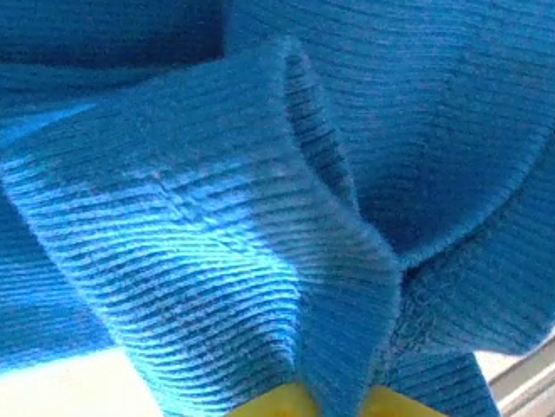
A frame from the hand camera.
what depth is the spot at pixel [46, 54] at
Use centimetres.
The depth is 12 centimetres.
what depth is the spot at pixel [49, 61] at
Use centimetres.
The depth is 12 centimetres.
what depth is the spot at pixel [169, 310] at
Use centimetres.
The depth is 10 centimetres.
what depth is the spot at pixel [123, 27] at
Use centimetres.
The depth is 13 centimetres.
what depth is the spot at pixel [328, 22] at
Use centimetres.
The depth is 10 centimetres.
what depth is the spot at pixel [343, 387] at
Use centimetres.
The depth is 8 centimetres.
